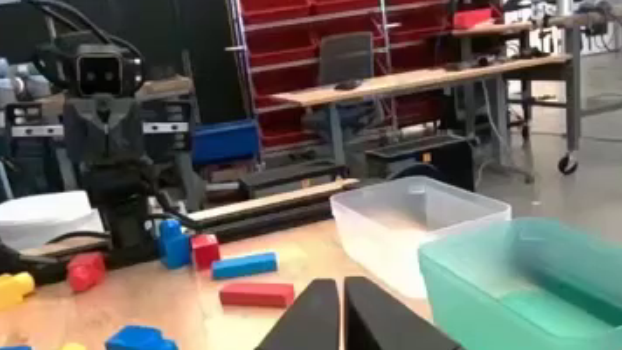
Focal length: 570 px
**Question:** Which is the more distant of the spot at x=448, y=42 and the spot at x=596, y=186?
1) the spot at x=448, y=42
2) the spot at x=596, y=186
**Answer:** 1

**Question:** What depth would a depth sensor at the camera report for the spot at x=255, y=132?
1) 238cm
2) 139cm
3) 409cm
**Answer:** 3

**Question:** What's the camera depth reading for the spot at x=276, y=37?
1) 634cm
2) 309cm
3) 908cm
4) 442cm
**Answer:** 4

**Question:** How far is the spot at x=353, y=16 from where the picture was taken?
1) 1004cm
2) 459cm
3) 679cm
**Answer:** 2

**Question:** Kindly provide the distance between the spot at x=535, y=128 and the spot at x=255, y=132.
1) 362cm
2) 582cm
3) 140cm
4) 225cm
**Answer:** 4

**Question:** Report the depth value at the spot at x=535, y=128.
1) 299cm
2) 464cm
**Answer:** 2

